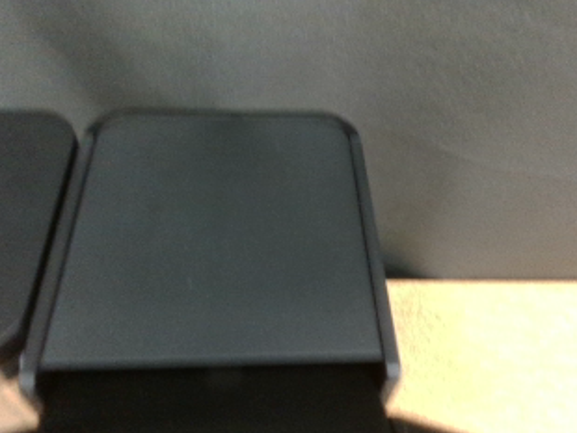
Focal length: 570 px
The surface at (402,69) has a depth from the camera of 14 in.
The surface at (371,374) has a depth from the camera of 8 in.
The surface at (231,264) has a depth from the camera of 8 in.
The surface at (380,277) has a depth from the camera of 8 in.
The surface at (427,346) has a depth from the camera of 21 in.
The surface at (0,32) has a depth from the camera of 14 in.
